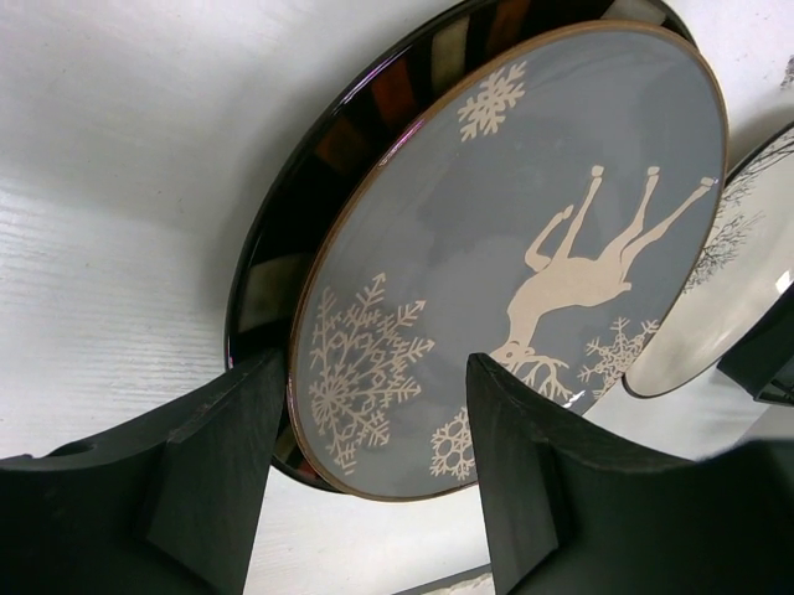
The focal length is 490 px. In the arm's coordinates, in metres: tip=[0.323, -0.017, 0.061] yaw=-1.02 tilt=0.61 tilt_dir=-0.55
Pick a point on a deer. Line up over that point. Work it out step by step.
Deer: pixel (566, 279)
Going straight down, the gripper lands at: (347, 329)
Gap right in the image ~ 0.112 m
Gap up in the image ~ -0.017 m (measured in the arm's xy plane; from this camera angle, the point appears above the landing spot)
Image right, in the arm's axes = (cos(yaw), sin(yaw)) = (cos(-1.02), sin(-1.02)) = (0.523, -0.852)
Image up, in the arm's axes = (-sin(yaw), cos(yaw)) = (0.852, 0.523)
Move = gap right * image right + gap up * image up = 0.112 * (0.523, -0.852) + (-0.017) * (0.852, 0.523) = (0.044, -0.104) m
Target = tip + move = (0.323, -0.017) + (0.044, -0.104) = (0.367, -0.121) m
Length of the move = sqrt(0.044**2 + (-0.104)**2) = 0.113 m
Lined up before the move (within 0.02 m)? 0.113 >= 0.02, so no
